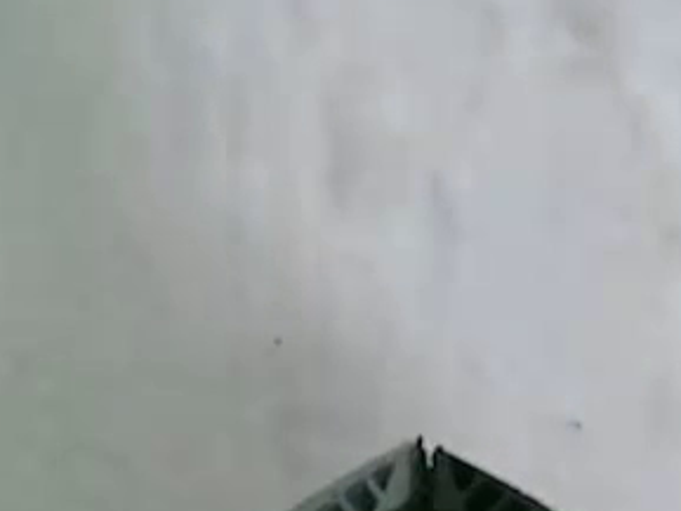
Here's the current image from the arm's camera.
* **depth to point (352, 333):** 170 mm
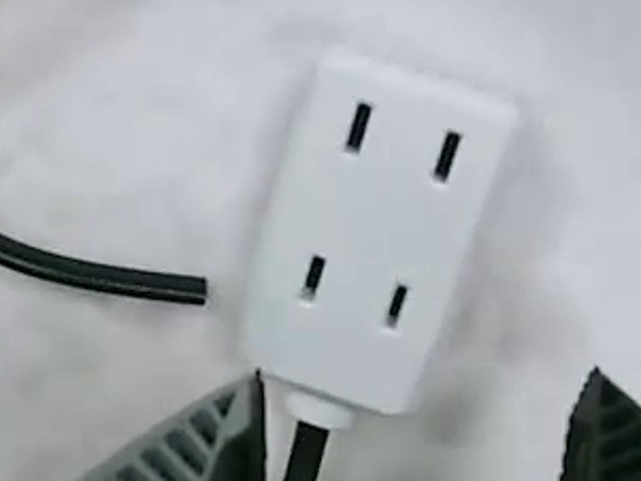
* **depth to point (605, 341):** 150 mm
